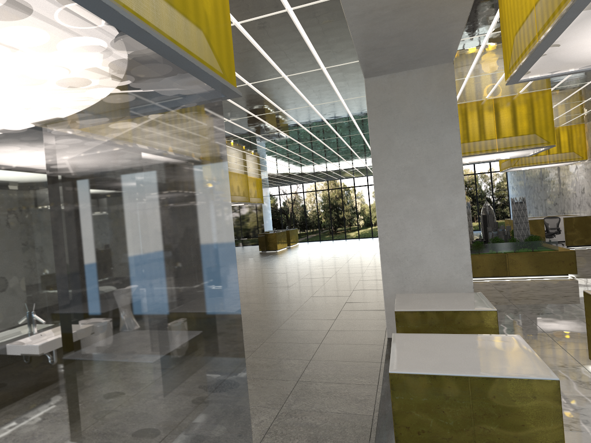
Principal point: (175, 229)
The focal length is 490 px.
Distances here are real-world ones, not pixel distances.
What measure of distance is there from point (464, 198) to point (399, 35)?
3.63 m

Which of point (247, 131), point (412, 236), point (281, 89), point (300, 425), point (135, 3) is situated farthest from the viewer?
point (247, 131)

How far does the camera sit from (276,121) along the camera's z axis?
652 inches

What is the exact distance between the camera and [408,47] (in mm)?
8365

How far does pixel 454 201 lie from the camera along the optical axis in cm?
956

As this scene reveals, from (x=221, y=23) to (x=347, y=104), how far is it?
38.1 feet

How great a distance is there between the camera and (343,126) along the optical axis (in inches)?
729

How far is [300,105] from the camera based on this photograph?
14.4 meters

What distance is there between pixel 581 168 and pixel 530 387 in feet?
89.4

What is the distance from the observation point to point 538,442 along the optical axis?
4.10 metres

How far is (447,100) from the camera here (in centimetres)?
954

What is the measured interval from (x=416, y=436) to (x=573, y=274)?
51.4ft

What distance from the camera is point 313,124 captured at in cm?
1765

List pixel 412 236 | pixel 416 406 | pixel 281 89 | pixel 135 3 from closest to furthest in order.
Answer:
1. pixel 135 3
2. pixel 416 406
3. pixel 412 236
4. pixel 281 89

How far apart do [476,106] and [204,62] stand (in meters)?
15.6

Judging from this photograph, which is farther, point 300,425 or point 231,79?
point 300,425

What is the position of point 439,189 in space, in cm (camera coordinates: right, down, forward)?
(517, -78, 966)

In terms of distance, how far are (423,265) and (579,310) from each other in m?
4.48

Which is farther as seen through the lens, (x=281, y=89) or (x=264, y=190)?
(x=264, y=190)

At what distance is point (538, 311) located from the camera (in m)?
11.3

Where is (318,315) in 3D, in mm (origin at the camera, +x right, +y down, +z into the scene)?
(3762, 2283, 13035)

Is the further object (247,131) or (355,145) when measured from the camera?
(355,145)

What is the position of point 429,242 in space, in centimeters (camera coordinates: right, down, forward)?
(504, 27, 978)
